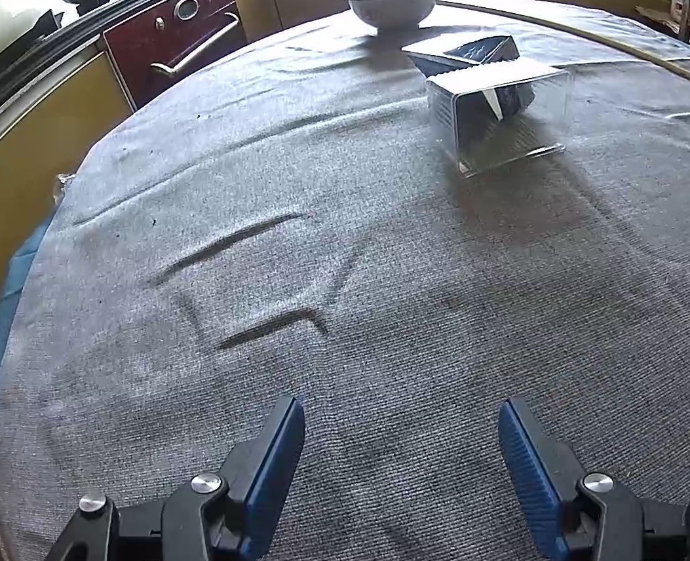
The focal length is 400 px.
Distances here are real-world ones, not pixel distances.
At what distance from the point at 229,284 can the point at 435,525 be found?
0.15m

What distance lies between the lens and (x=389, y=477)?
124 mm

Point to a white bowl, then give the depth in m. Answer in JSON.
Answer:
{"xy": [394, 3], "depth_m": 0.378}

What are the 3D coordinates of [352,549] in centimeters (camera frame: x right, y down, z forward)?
(0.0, 8.7, 11.0)

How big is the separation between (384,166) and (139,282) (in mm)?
164

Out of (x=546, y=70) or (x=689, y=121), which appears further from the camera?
(x=689, y=121)

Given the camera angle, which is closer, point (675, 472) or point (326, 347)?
point (675, 472)

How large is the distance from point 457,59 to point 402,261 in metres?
0.14

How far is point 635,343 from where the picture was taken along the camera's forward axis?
129mm

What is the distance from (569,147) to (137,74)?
27.34 inches

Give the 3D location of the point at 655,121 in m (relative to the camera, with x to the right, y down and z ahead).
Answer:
(0.230, -0.128, 0.222)

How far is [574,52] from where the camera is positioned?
1.048ft

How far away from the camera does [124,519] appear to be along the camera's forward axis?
0.07 meters

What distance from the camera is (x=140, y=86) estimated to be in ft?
1.95

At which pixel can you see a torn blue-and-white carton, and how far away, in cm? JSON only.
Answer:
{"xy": [479, 56], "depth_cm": 20.8}

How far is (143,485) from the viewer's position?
13.9 centimetres

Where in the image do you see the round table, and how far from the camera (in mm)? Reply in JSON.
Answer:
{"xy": [399, 311], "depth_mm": 166}

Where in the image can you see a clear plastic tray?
[496,126]

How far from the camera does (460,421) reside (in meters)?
0.13

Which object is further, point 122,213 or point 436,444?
point 122,213

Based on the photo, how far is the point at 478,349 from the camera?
0.15m
